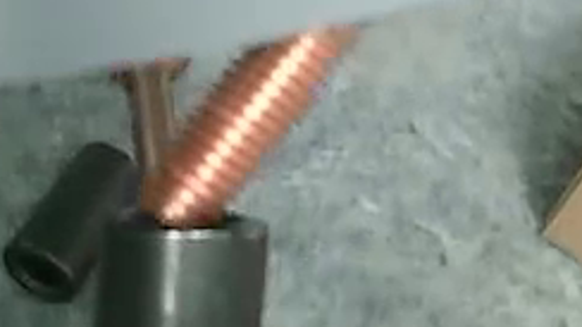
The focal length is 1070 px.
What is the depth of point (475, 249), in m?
0.264
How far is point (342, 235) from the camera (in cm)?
25.8
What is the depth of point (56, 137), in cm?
26.1
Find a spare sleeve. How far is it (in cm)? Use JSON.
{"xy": [63, 239], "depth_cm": 22.9}
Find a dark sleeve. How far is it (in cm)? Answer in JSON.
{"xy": [182, 297], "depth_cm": 11.6}
